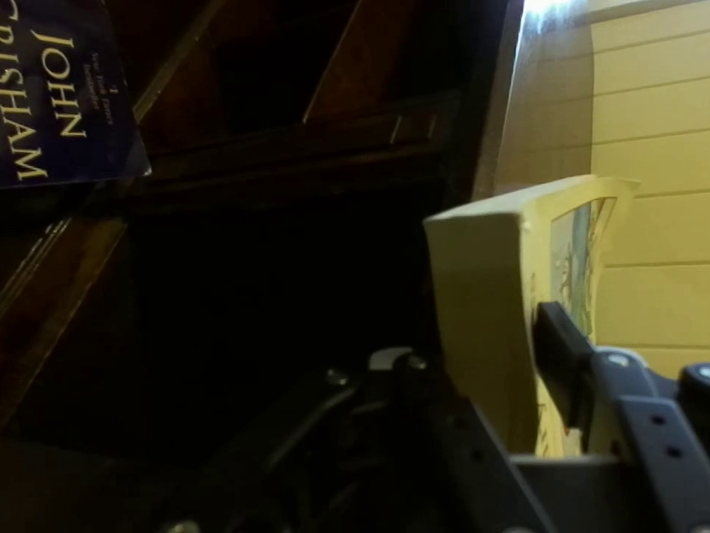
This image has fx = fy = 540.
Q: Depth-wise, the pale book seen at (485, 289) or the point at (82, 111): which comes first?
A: the pale book seen at (485, 289)
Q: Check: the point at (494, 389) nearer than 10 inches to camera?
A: yes
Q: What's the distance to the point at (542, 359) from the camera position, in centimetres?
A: 15.1 centimetres.
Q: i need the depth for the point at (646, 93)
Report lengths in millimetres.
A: I'd estimate 606 millimetres.
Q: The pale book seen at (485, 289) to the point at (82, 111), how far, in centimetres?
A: roughly 27.3 centimetres
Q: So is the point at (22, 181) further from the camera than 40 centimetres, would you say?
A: no
